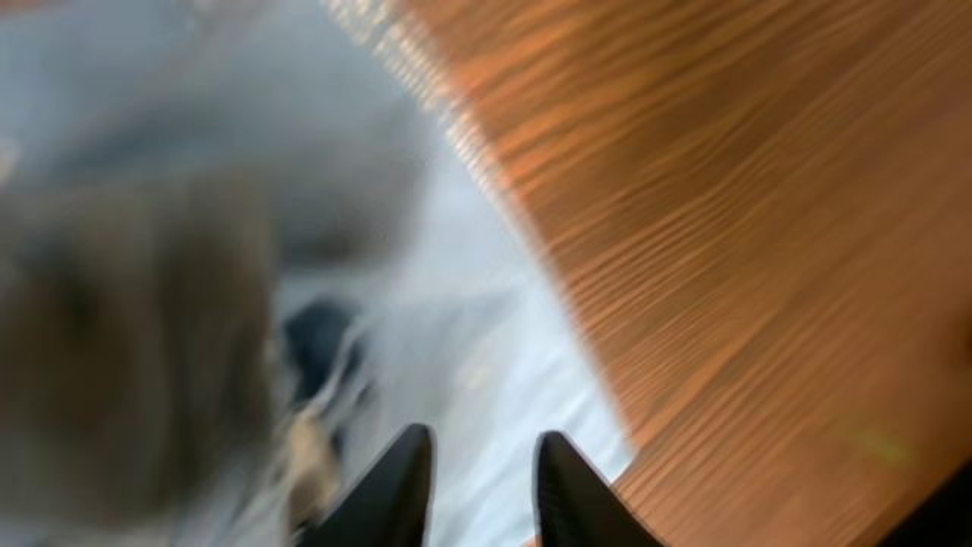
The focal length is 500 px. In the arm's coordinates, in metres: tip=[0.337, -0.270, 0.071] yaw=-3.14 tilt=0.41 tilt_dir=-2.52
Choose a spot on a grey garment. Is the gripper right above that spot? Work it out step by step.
Grey garment: pixel (248, 88)
Spot straight below the gripper: (414, 336)
Gap right in the picture ≈ -0.043 m
Gap up in the picture ≈ 0.074 m
Picture right, in the arm's axes = (cos(yaw), sin(yaw)) = (cos(-3.14), sin(-3.14)) = (-1.000, -0.002)
Picture up, in the arm's axes = (-sin(yaw), cos(yaw)) = (0.002, -1.000)
Move = gap right · picture right + gap up · picture up = -0.043 · (-1.000, -0.002) + 0.074 · (0.002, -1.000) = (0.043, -0.074) m
New position = tip + move = (0.337, -0.270) + (0.043, -0.074) = (0.380, -0.344) m
Distance to move = √(0.043² + (-0.074)²) = 0.086 m
Lined up (within 0.02 m)? 0.086 ≥ 0.02, so no
